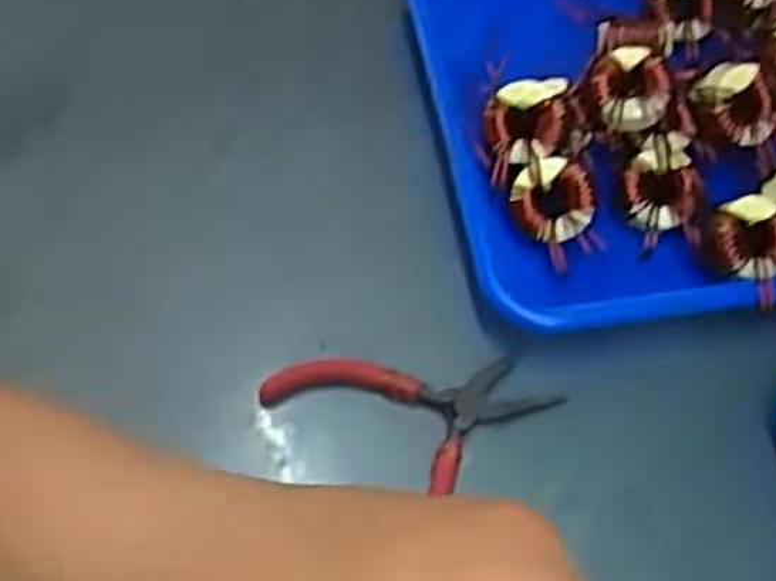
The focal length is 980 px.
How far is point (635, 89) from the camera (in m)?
0.460
